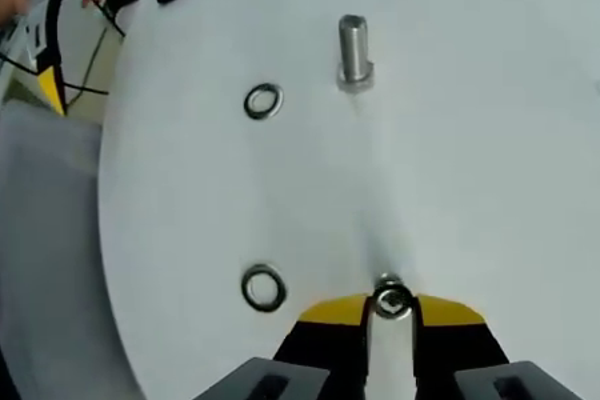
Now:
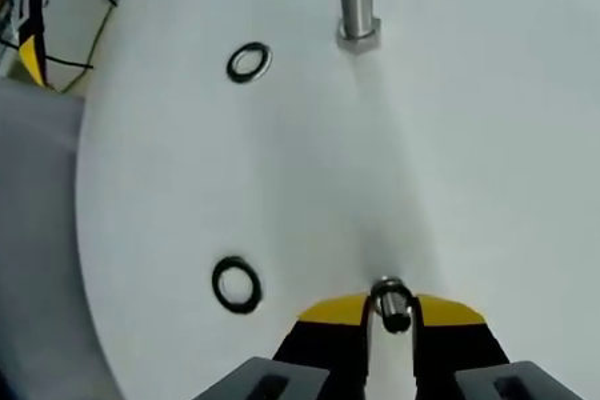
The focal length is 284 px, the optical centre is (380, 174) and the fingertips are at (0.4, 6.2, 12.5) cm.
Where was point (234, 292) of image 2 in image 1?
[261, 295]
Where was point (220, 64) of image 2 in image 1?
[237, 102]
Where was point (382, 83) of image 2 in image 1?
[376, 116]
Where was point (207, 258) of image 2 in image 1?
[236, 267]
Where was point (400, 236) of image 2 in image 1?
[397, 244]
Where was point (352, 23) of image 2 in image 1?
[351, 69]
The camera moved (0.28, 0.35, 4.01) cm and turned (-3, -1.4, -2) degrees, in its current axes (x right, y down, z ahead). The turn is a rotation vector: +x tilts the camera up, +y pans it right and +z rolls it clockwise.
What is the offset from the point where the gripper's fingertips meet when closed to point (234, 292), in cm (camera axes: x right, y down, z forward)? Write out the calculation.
Match in image 1: (261, 295)
Lens distortion: too large to triangulate
Estimated depth: about 14.0 cm
Right of the camera: about -8.6 cm
Down from the camera: about 6.9 cm
From the fingertips = (right, down, depth) - fingertips = (-8.6, 6.9, 14.0) - (0.4, 6.2, 12.5) = (-9.0, 0.7, 1.5) cm
Would closing now pinch that exact spot? no
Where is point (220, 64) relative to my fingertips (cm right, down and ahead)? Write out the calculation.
Match in image 1: (237, 102)
Lens distortion: too large to triangulate
Estimated depth: about 17.7 cm
Right of the camera: about -12.0 cm
Down from the camera: about -8.3 cm
From the fingertips = (right, down, depth) - fingertips = (-12.0, -8.3, 17.7) - (0.4, 6.2, 12.5) = (-12.4, -14.5, 5.2) cm
Would closing now pinch that exact spot? no
